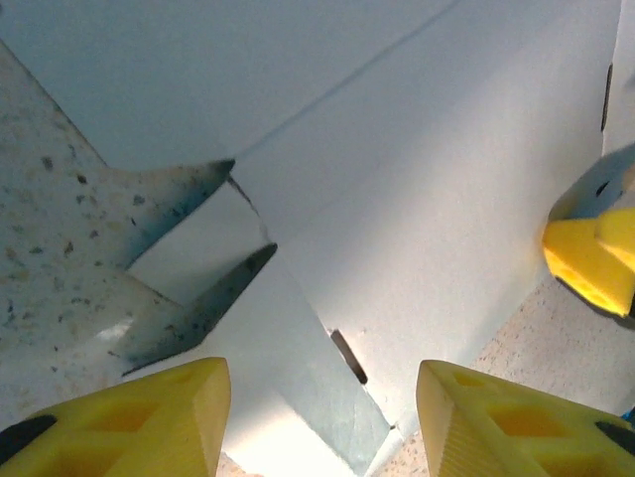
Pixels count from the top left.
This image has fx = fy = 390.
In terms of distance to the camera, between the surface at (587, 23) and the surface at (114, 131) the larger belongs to the surface at (587, 23).
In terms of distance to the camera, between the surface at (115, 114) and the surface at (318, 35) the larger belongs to the surface at (318, 35).
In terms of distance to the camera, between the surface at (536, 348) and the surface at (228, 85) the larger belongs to the surface at (536, 348).
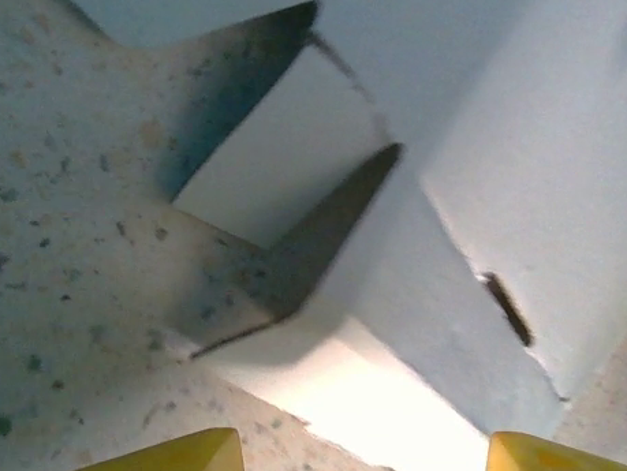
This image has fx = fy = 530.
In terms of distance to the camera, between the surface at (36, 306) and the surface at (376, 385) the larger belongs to the surface at (376, 385).
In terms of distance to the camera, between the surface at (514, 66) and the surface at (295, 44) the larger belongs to the surface at (514, 66).
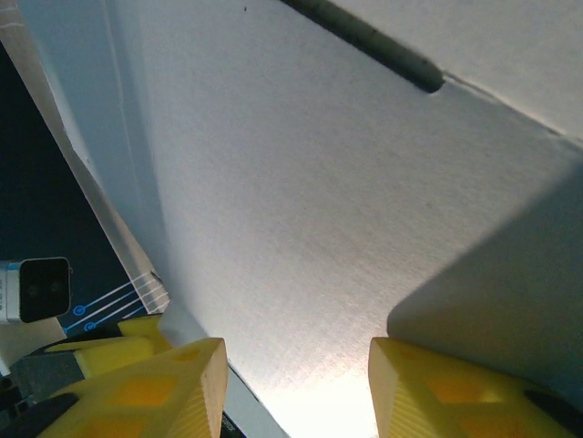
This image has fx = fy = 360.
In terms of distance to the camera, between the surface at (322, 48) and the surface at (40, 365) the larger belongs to the surface at (40, 365).
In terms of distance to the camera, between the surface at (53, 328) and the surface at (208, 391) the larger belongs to the surface at (53, 328).
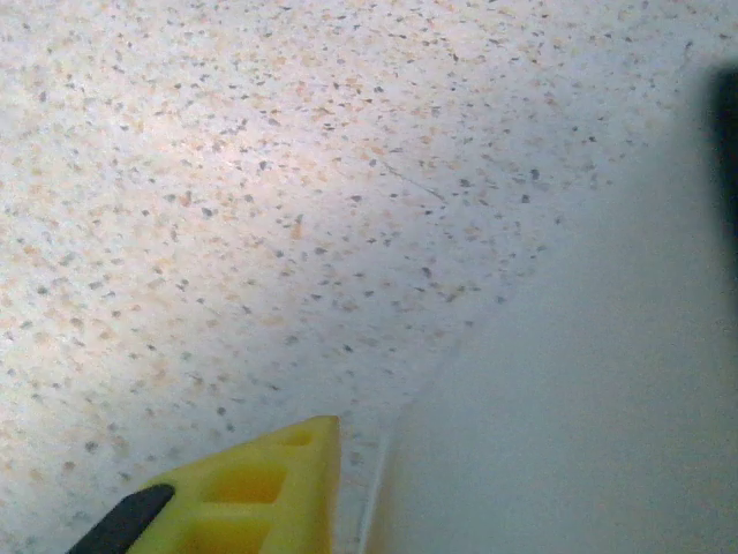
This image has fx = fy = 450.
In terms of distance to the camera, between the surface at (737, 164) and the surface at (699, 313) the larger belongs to the surface at (737, 164).
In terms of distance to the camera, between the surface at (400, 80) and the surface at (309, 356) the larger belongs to the surface at (400, 80).
